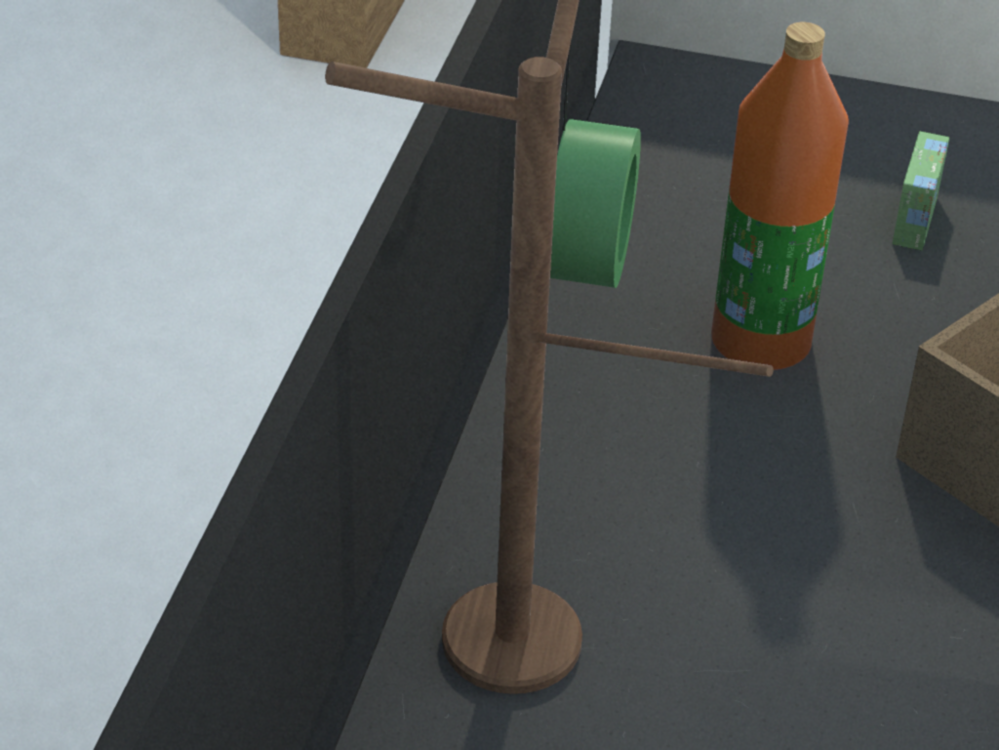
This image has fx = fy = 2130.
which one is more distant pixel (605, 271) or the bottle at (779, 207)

the bottle at (779, 207)

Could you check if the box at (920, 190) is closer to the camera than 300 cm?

yes

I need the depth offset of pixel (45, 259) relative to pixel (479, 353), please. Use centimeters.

about 148 cm

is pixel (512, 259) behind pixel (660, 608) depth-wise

no

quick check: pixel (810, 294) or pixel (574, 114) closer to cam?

pixel (810, 294)

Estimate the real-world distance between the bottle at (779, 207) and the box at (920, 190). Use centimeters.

about 26 cm

